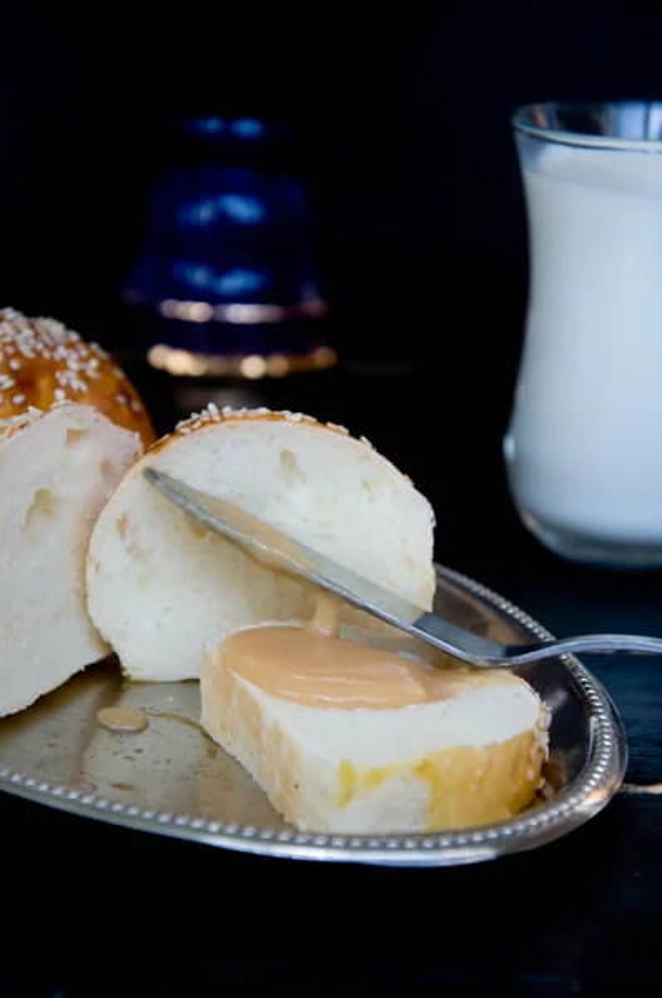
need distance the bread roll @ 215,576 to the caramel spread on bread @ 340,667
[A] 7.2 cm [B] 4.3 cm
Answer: A
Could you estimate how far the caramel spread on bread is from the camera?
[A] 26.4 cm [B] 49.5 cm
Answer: B
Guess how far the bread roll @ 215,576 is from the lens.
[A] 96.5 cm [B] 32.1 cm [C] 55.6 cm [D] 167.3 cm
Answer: C
